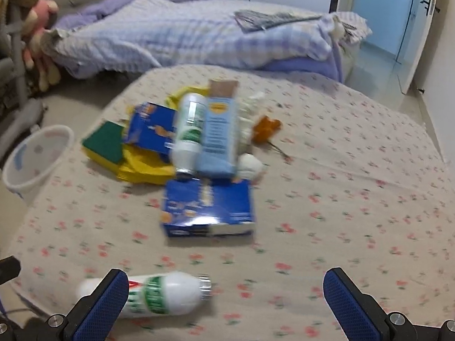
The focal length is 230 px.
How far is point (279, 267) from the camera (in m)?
0.22
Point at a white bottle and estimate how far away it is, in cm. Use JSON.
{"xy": [158, 295], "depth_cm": 16.5}
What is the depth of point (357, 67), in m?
1.73
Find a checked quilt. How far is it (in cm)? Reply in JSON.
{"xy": [196, 33], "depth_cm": 54.5}
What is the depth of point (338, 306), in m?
0.09
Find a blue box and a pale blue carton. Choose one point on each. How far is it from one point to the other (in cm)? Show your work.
Blue box: pixel (209, 212), depth ≈ 22.8 cm
Pale blue carton: pixel (220, 135), depth ≈ 24.2 cm
Difference in the image plane ≈ 8.3 cm
Depth difference = 24.2 − 22.8 = 1.4 cm
Straight-line distance = √(difference in the image plane² + depth difference²) = √(8.3² + 1.4²) = 8.4 cm
